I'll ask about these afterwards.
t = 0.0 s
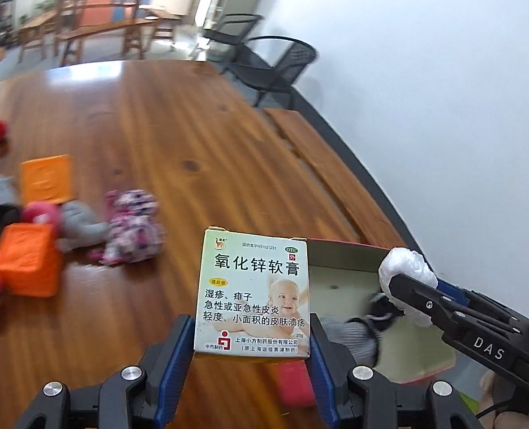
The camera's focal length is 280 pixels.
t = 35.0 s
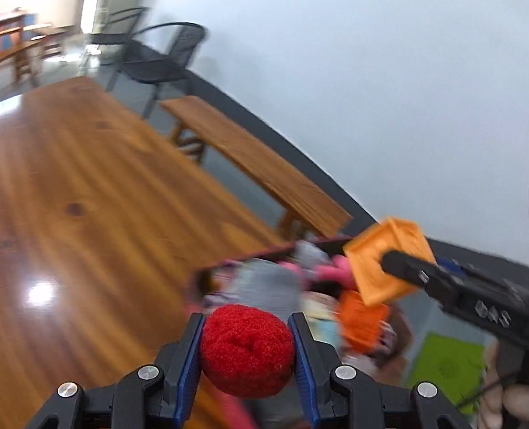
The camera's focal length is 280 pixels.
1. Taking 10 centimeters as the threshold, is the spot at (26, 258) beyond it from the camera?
Yes.
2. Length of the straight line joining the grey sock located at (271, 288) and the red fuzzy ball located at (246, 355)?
12.6 centimeters.
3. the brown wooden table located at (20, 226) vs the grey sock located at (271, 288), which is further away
The brown wooden table.
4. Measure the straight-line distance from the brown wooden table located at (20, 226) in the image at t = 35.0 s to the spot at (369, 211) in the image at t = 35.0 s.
159.9 centimeters.
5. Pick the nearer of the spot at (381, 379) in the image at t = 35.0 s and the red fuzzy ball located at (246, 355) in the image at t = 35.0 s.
The red fuzzy ball located at (246, 355) in the image at t = 35.0 s.
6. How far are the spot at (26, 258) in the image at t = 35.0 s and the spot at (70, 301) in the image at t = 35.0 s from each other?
8.6 centimeters.
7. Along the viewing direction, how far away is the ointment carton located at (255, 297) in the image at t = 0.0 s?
9.8 centimeters.
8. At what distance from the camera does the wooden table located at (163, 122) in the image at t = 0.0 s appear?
45.8 centimeters.
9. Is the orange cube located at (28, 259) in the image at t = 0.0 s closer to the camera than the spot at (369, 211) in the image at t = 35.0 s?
Yes.
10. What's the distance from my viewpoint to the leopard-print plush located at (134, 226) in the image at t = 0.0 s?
25.7 centimeters.
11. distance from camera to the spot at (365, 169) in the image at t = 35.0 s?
148.4 centimeters.
